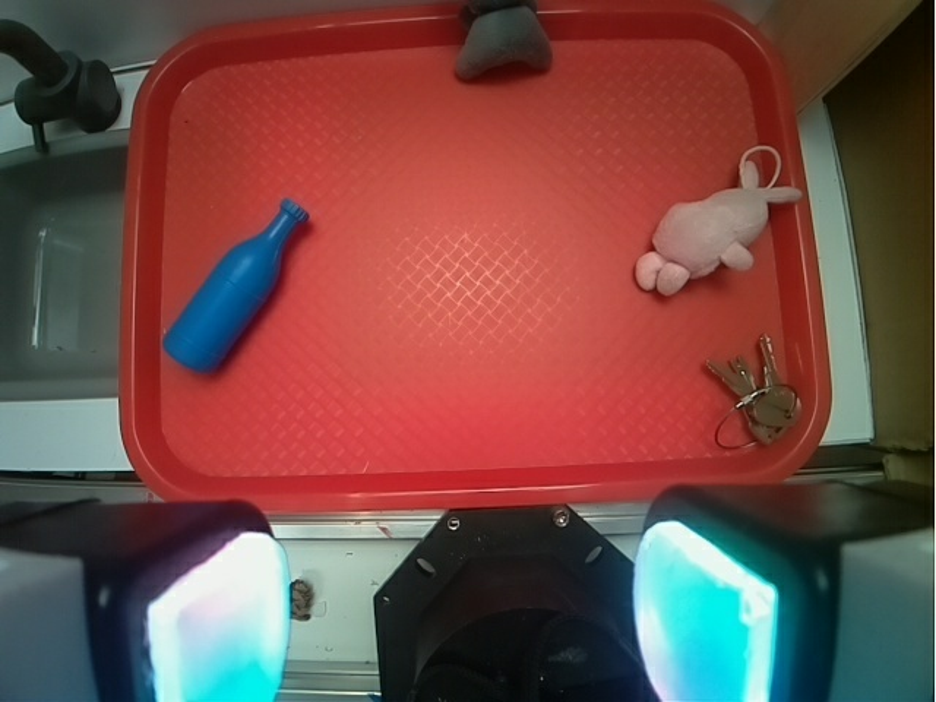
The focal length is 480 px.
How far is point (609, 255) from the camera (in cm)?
28.8
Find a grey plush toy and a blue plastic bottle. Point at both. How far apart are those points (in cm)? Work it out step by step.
Grey plush toy: at (502, 37), depth ≈ 28.2 cm
Blue plastic bottle: at (228, 291), depth ≈ 26.9 cm
Difference in the image plane ≈ 22.1 cm
Depth difference = 28.2 - 26.9 = 1.3 cm
Total distance = sqrt(difference in the image plane^2 + depth difference^2) = sqrt(22.1^2 + 1.3^2) = 22.1 cm
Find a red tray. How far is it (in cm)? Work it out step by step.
Pixel: (470, 316)
Opposite edges: (124, 272), (812, 239)
Size in the image = sqrt((812 - 124)^2 + (272 - 239)^2) = 689 px
Real size ≈ 41.4 cm
Depth = focal length * real size / size in the image = 480 * 41.4 / 689 = 28.8 cm
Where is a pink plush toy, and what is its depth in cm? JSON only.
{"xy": [710, 231], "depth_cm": 25.6}
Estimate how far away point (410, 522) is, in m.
0.28
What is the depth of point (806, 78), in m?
0.27
